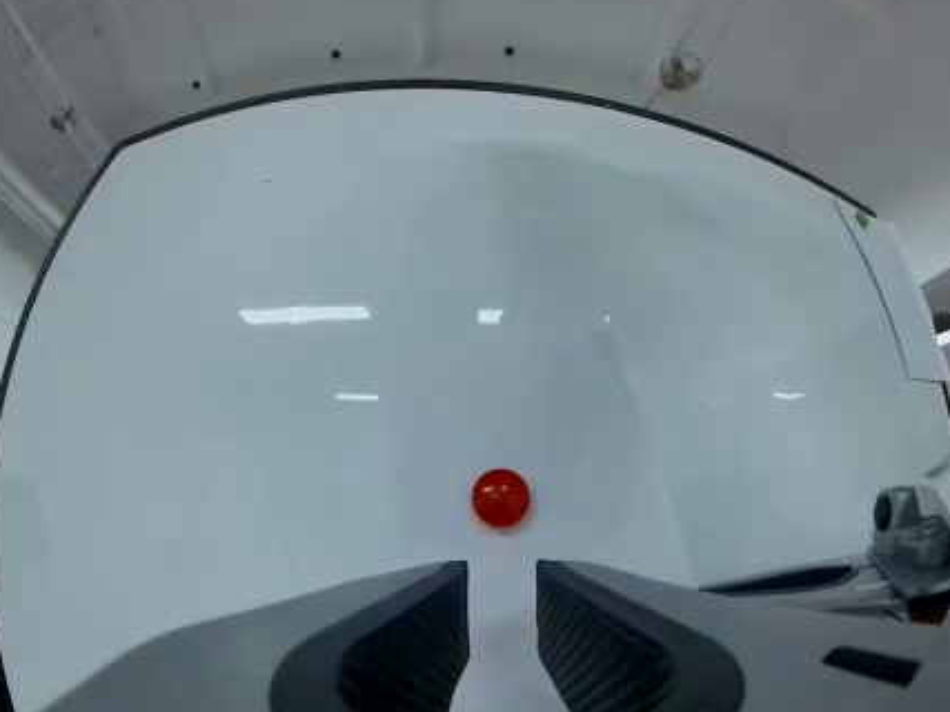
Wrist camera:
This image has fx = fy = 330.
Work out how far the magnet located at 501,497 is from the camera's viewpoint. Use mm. 166 millimeters.
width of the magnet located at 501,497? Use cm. 3.0 centimeters.
